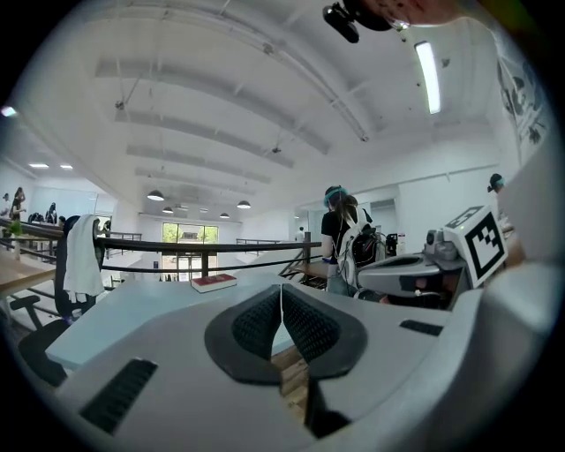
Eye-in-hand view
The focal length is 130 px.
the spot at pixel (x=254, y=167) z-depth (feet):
15
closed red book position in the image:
(x=214, y=282)
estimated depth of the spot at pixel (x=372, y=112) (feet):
6
